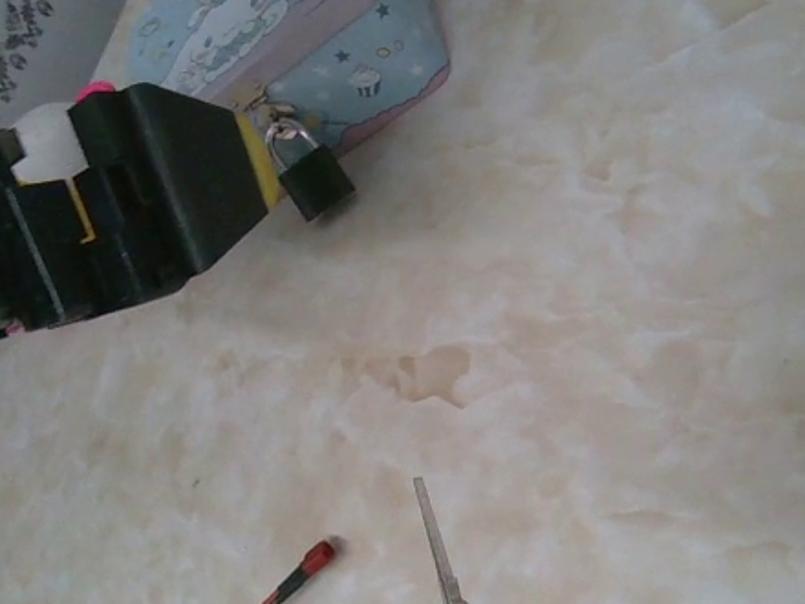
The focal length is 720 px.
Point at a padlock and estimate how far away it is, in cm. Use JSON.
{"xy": [317, 185], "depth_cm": 37.4}
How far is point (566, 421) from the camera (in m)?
0.269
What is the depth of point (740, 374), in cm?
23.9
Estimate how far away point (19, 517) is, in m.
0.471
